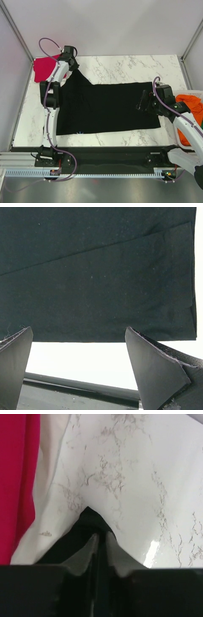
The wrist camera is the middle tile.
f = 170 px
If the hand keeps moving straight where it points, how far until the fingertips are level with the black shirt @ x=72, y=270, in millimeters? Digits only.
153

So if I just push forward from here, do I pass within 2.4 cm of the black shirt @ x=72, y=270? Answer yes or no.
no

